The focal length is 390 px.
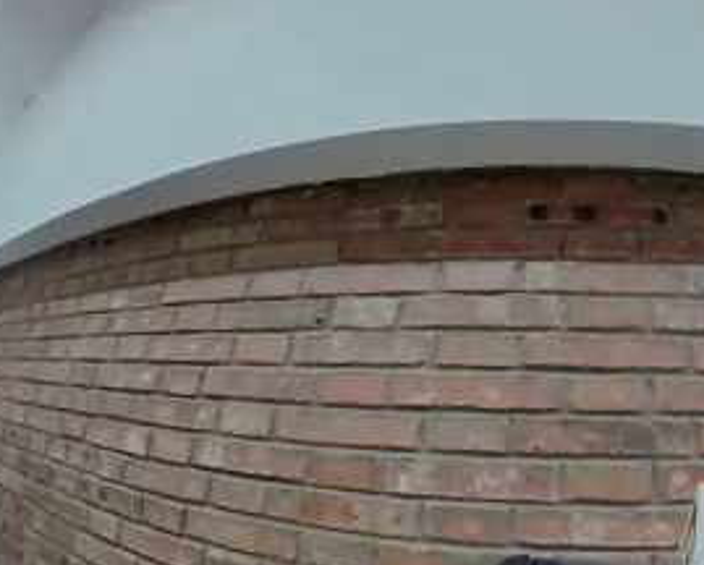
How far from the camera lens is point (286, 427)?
0.620m

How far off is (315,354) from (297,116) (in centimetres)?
39.8

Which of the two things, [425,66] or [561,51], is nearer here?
[561,51]

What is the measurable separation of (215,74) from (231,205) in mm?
317

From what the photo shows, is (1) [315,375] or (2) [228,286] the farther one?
(2) [228,286]

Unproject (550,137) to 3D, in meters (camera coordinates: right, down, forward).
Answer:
(0.264, -0.221, 0.514)

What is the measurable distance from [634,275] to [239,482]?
69.8 cm

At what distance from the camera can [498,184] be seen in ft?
2.109

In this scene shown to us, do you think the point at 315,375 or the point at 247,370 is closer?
the point at 315,375

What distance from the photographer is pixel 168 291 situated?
899 millimetres

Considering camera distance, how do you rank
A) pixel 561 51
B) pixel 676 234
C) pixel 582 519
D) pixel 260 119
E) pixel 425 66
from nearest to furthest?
1. pixel 582 519
2. pixel 676 234
3. pixel 561 51
4. pixel 425 66
5. pixel 260 119

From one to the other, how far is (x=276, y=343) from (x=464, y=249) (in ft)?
1.139

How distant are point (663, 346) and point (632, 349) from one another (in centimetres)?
4.6

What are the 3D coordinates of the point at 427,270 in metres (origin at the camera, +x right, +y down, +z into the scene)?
(0.115, -0.020, 0.625)

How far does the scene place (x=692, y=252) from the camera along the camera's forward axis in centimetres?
44.4

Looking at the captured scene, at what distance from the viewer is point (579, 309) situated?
1.598 ft

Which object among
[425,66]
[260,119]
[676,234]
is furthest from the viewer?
[260,119]

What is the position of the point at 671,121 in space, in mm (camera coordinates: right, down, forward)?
(397, -246, 410)

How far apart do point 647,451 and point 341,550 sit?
449 mm

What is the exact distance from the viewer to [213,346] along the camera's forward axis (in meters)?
0.766

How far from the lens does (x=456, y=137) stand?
0.575 metres

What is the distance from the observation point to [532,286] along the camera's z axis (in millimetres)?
535

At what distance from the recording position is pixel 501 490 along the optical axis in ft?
1.415
